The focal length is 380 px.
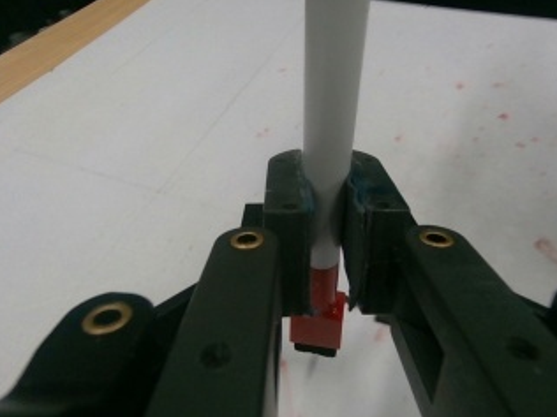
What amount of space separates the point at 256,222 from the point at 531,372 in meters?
0.06

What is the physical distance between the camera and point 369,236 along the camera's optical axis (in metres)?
0.08

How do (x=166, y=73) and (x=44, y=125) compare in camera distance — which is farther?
(x=166, y=73)

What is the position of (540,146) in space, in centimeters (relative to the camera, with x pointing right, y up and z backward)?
(15.5, 3.6, -21.6)

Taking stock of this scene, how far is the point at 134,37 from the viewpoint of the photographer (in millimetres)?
334

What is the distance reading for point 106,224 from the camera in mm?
197

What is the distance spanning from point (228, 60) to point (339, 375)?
246 millimetres

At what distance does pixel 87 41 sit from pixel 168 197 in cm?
21.7

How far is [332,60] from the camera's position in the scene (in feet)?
0.24

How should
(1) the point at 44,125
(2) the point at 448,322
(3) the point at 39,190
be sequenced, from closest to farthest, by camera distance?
1. (2) the point at 448,322
2. (3) the point at 39,190
3. (1) the point at 44,125

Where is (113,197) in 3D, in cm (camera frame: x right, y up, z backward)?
(-8.8, 0.6, -20.9)

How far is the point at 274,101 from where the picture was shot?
260 mm

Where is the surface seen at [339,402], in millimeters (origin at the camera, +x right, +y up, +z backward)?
(22, -68, -133)

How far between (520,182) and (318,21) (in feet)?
0.59

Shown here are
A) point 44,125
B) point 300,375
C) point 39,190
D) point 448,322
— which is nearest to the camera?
point 448,322

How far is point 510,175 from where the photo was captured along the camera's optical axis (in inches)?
7.97

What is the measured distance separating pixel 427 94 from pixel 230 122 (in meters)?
0.14

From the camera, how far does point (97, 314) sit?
62 millimetres

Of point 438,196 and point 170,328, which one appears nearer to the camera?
point 170,328

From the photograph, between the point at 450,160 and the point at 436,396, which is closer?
the point at 436,396

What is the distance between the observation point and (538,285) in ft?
0.52

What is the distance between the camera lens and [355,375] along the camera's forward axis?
0.456 ft

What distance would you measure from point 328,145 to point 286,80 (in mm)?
207
